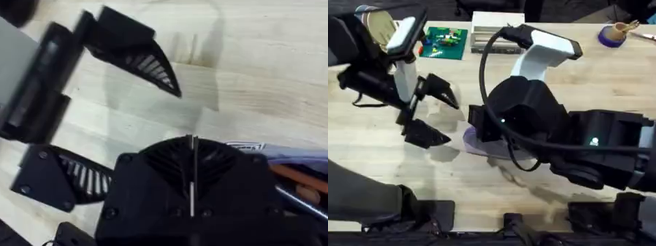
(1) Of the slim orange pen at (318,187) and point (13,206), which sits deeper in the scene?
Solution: Point (13,206).
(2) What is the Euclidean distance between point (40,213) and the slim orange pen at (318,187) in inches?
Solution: 18.0 inches.
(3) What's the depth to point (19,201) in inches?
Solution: 21.1 inches.
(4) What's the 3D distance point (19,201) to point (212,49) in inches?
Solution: 17.9 inches.
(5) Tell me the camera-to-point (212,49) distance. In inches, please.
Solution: 14.3 inches.
